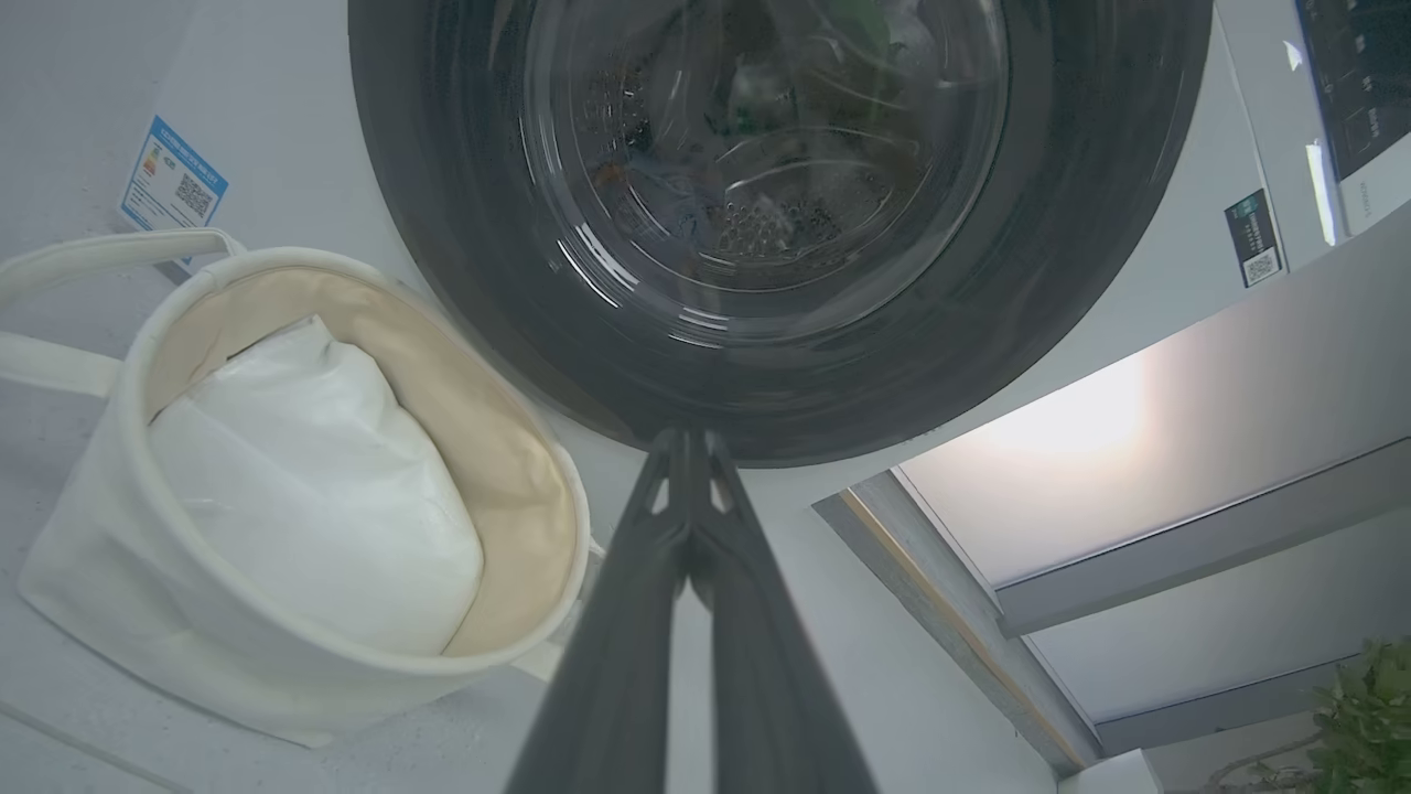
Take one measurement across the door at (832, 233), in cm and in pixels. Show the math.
True size ≈ 49.2 cm
Edge pixels: (401, 233), (1142, 233)
Apparent size = 1142 − 401 = 741 px
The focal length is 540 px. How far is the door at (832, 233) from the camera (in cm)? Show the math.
Depth = focal length × true size ÷ apparent size = 540 × 49.2 ÷ 741 = 35.9 cm
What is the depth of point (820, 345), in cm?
42.4
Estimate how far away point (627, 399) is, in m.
0.438
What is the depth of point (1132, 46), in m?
0.287
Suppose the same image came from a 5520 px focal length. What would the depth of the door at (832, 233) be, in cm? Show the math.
Depth = focal length × true size ÷ apparent size = 5520 × 49.2 ÷ 741 = 366.5 cm
